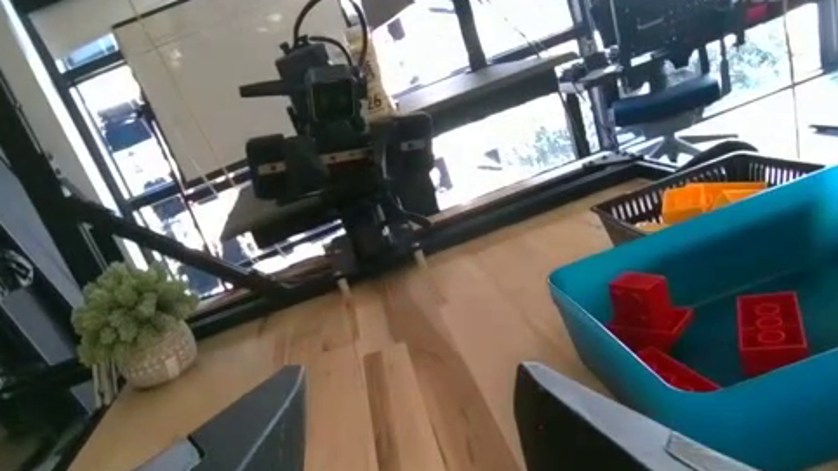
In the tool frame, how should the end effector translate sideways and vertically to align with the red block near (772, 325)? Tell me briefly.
Go 9.5 inches right and 3.3 inches down.
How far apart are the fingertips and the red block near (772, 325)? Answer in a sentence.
From the fingertips, the distance to the red block near (772, 325) comes to 13.3 inches.
